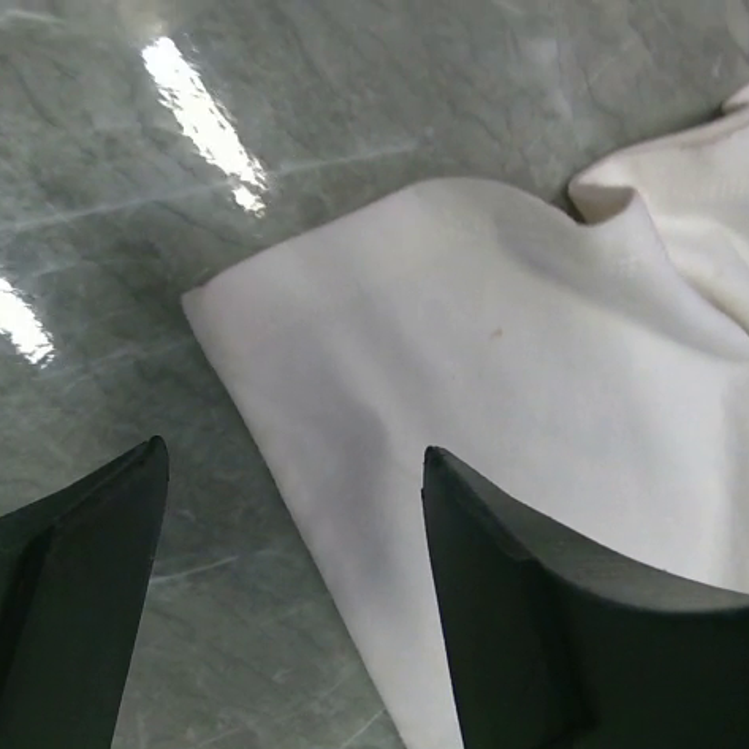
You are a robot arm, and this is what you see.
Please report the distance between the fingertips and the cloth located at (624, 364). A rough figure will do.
12 cm.
